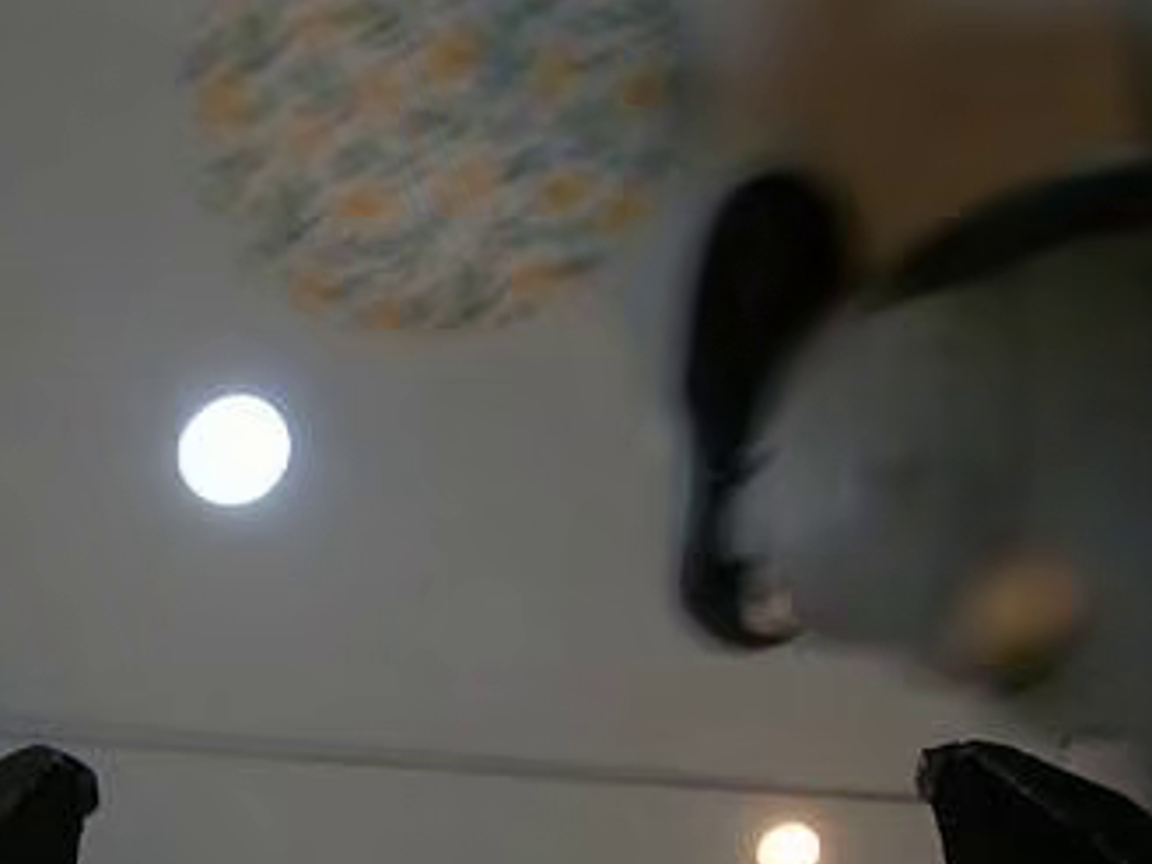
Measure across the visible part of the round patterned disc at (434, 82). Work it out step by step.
Actual size ~ 20.0 cm
Edge pixels: (190, 82), (674, 82)
Size in the image = 674 - 190 = 484 px
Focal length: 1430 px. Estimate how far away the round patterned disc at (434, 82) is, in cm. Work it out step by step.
Depth = focal length * actual size / size in the image = 1430 * 20.0 / 484 = 59.1 cm
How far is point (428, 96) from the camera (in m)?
0.593
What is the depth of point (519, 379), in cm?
62.1
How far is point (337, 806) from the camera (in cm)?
67.5
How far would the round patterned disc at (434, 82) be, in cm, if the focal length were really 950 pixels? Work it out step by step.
Depth = focal length * actual size / size in the image = 950 * 20.0 / 484 = 39.3 cm
